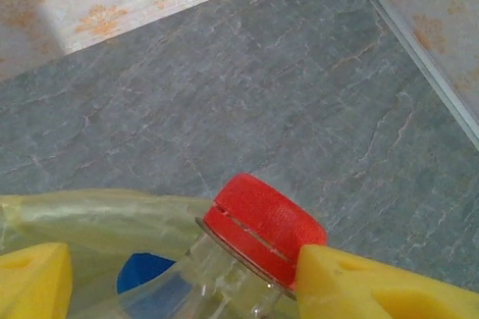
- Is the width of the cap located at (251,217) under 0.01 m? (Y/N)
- N
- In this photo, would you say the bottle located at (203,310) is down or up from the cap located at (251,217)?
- Down
